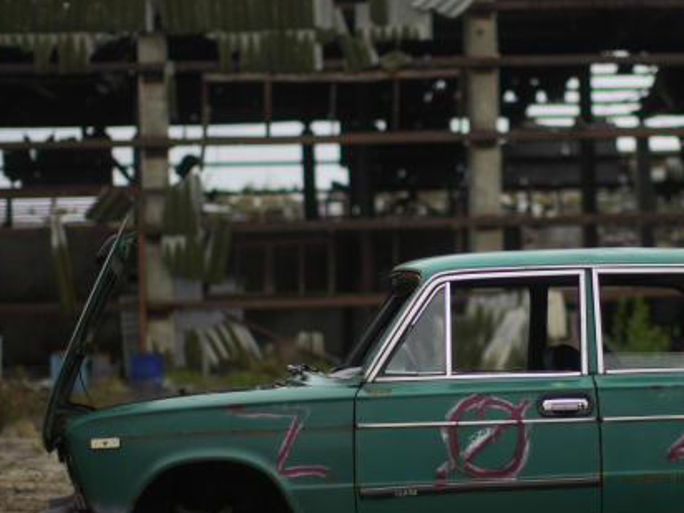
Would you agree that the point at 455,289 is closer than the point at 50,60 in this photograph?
Yes

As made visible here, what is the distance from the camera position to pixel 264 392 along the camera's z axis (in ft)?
21.3

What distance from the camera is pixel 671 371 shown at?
20.8ft

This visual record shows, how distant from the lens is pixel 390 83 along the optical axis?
86.8ft

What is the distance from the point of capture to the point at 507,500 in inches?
245

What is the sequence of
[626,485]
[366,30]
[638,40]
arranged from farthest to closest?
[638,40]
[366,30]
[626,485]

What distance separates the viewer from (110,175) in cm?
2907

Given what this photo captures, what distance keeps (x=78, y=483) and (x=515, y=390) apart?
1.98 metres

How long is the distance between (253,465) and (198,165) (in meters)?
17.0

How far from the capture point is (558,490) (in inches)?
244

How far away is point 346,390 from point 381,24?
1651cm

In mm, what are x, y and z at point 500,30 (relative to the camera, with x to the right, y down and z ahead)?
(2982, -4255, 26844)

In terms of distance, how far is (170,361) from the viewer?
22408 millimetres

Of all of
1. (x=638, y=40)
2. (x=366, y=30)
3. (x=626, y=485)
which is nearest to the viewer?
(x=626, y=485)

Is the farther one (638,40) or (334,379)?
(638,40)

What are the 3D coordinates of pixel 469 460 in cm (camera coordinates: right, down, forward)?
(55, 89, 623)

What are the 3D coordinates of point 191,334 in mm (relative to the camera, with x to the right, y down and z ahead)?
(-2327, 1225, 22774)

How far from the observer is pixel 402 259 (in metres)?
25.9

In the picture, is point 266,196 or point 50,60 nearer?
point 50,60

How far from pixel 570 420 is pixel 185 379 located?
15.7 meters

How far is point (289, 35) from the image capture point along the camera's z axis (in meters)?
22.3

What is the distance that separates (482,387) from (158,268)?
54.8ft

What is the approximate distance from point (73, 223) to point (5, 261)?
406cm
